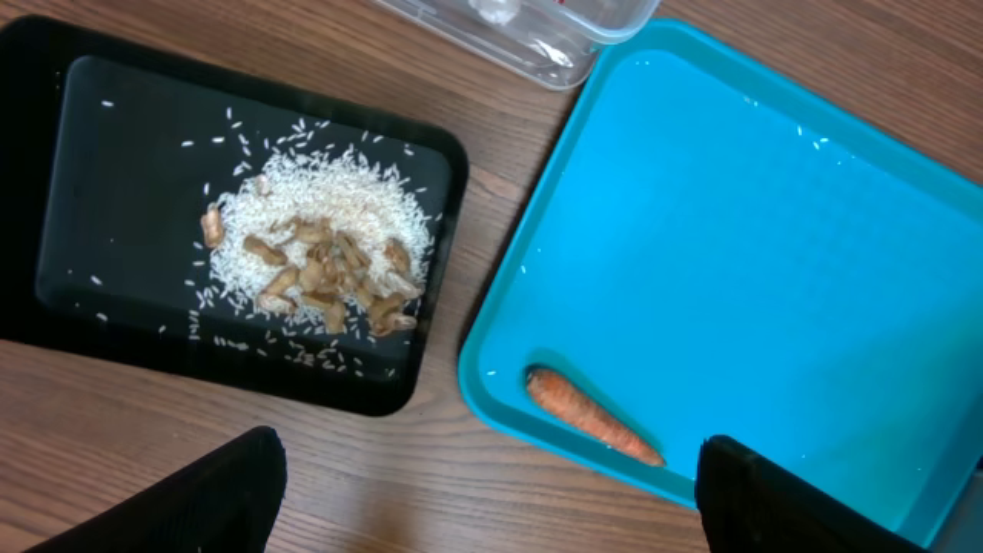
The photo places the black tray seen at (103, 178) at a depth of 32.0 centimeters.
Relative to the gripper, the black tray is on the left.
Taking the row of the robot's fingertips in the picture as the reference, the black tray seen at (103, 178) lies above it.
